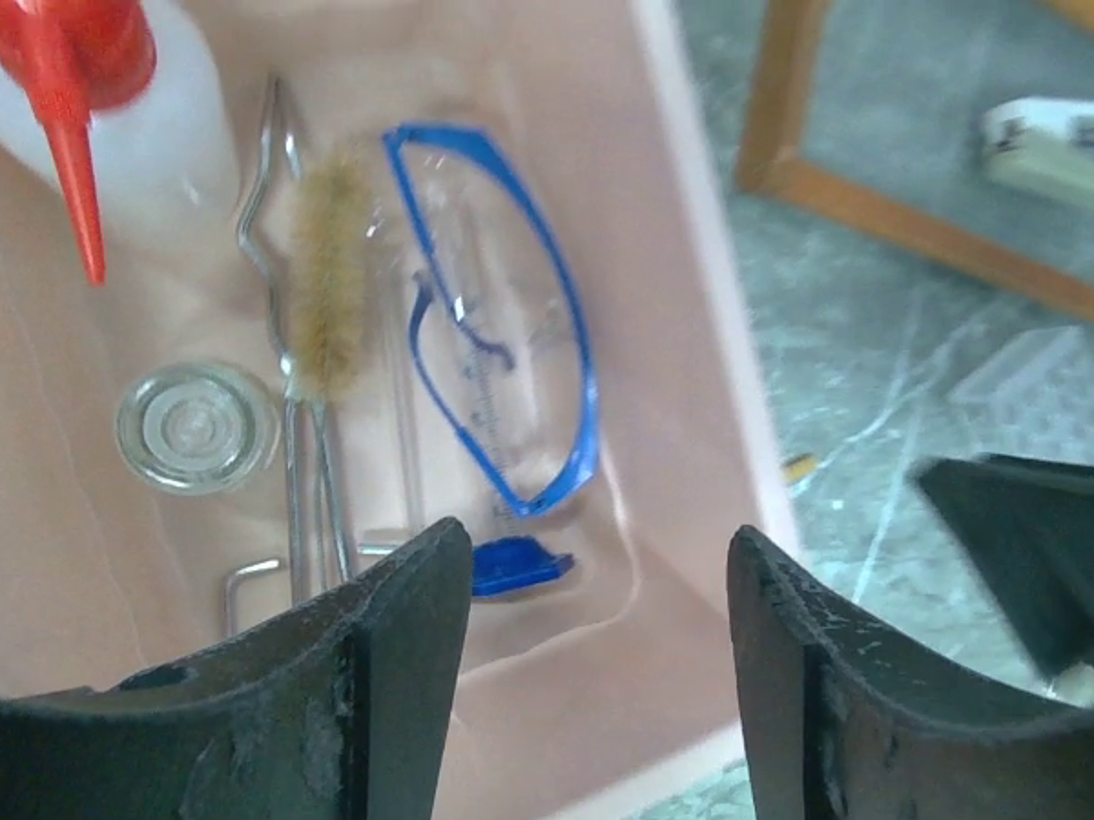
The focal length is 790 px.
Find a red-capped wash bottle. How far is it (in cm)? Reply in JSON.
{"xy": [88, 73], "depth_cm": 17.4}
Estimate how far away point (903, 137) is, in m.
0.436
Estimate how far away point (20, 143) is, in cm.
19.8
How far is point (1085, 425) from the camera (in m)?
0.457
